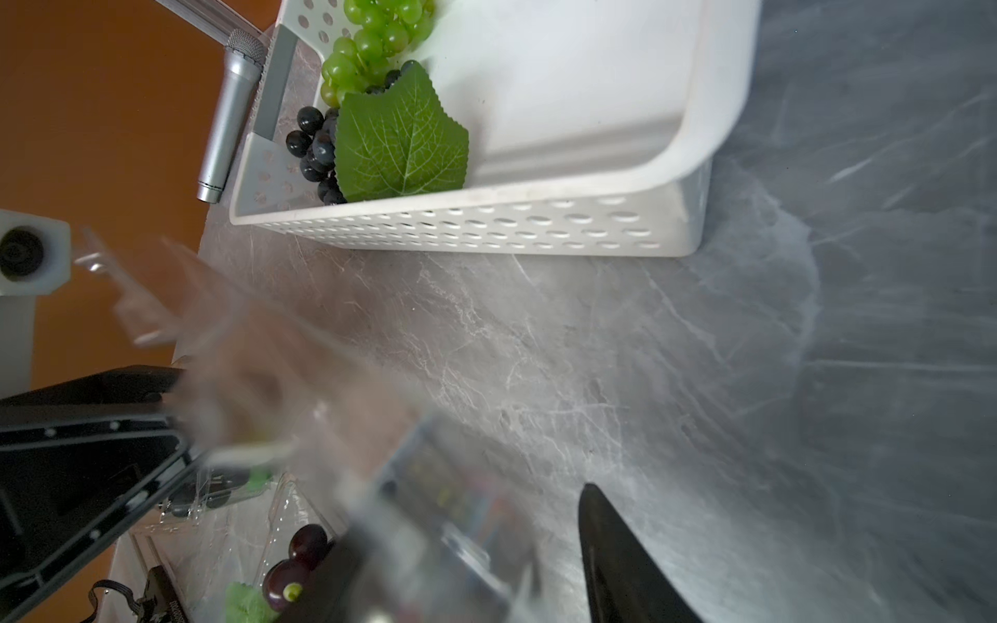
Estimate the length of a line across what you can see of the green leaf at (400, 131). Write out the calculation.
True size ≈ 6.7 cm
Endpoints: (335, 139), (459, 124)
Apparent size = √((459 - 335)² + (139 - 124)²) = 125 px
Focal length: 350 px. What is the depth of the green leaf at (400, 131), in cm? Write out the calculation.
Depth = focal length · true size / apparent size = 350 · 6.7 / 125 = 18.8 cm
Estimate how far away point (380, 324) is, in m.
0.263
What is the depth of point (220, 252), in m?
0.500
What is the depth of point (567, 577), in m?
0.156
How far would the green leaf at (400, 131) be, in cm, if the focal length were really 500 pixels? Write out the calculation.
Depth = focal length · true size / apparent size = 500 · 6.7 / 125 = 26.8 cm
